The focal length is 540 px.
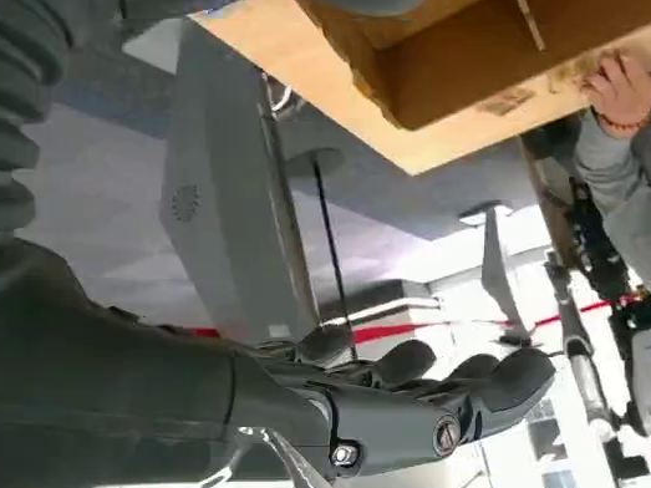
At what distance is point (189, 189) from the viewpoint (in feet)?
4.344

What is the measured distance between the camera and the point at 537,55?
12.00 inches

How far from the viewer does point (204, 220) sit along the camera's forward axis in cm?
128.3

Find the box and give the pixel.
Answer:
(562,14)

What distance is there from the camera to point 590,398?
1828 millimetres

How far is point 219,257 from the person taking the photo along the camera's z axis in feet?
4.095

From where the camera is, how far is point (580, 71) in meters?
0.586

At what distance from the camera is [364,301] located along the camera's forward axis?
220.83 inches
